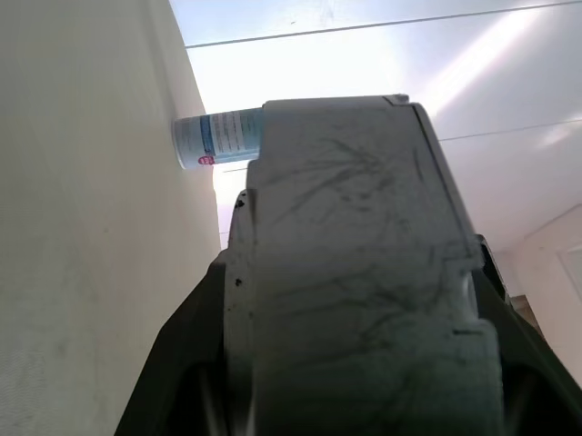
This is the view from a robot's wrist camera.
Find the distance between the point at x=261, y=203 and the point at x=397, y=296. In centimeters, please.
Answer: ~2.9 centimetres
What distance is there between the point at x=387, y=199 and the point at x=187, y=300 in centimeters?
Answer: ~4.5 centimetres
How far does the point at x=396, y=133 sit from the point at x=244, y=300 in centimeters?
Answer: ~4.7 centimetres
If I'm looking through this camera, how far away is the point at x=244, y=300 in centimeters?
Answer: ~6.5 centimetres
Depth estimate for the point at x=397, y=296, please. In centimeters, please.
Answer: ~6.1 centimetres
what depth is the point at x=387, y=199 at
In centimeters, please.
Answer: ~6.8 centimetres
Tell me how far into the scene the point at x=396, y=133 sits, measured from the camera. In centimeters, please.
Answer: ~7.7 centimetres
